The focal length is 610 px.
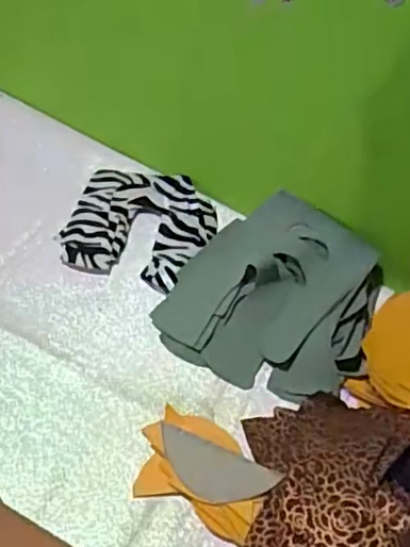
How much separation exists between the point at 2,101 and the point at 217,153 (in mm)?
298

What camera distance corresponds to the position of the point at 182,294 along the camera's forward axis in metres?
0.632

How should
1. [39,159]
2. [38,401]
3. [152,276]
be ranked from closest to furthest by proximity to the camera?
[38,401]
[152,276]
[39,159]

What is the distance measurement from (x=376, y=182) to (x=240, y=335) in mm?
212

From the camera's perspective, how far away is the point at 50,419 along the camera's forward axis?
55.1cm

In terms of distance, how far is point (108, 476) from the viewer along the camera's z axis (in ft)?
1.739

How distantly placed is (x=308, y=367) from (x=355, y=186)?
0.673 feet

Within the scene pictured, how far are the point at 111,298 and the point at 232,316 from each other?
126 millimetres

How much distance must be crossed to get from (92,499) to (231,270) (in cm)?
25.8

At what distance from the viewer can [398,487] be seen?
1.760 feet

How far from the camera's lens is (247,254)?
2.133 feet

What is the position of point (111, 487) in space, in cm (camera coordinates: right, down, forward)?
(-8.1, 18.2, 52.5)

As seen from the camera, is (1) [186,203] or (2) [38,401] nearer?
(2) [38,401]

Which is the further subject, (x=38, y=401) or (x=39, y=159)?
(x=39, y=159)

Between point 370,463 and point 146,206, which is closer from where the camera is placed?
point 370,463

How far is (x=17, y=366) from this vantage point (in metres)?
0.573

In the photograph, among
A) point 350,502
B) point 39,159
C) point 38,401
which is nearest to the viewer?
point 350,502

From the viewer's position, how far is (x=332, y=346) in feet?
1.974

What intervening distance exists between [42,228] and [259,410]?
304 millimetres

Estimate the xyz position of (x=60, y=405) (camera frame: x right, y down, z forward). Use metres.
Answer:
(-0.134, 0.122, 0.559)

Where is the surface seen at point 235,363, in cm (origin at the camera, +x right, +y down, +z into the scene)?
(2.8, 8.6, 60.2)

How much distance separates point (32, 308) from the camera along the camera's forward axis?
61.0cm

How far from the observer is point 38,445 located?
0.539 m
